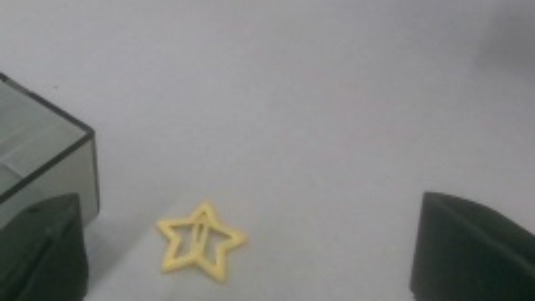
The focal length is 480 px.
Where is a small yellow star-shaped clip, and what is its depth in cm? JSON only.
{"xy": [202, 224], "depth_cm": 16.4}
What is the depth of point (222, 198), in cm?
17.4
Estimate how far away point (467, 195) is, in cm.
18.6
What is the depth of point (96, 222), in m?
0.161
